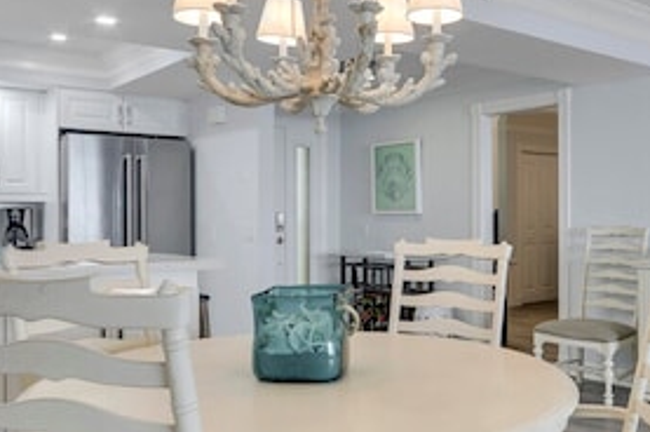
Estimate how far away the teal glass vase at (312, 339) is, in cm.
177.1
